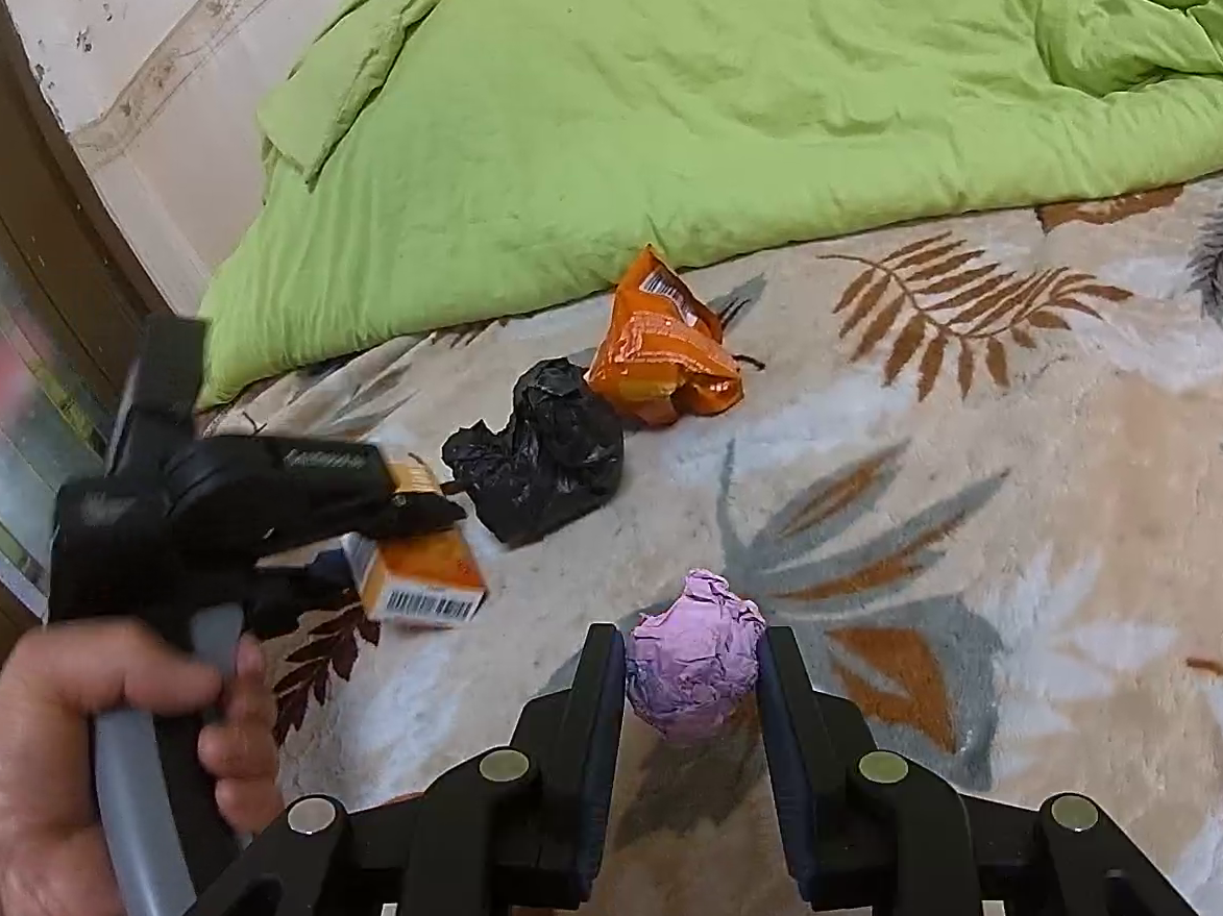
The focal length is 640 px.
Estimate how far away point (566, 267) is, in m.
0.42
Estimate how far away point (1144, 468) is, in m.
0.18
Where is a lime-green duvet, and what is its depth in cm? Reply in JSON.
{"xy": [749, 50], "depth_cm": 39.7}
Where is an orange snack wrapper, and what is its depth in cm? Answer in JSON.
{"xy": [658, 357], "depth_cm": 26.2}
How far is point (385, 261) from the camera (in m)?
0.46
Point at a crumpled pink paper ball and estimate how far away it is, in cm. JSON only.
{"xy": [695, 668], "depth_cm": 11.7}
